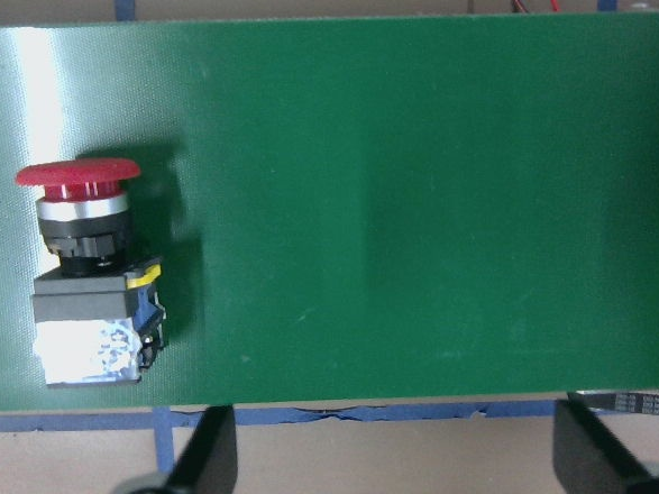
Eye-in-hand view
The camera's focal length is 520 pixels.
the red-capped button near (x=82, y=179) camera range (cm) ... 17.7
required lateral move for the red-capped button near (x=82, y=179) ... left
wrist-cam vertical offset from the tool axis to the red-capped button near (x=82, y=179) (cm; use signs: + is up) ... 7.1
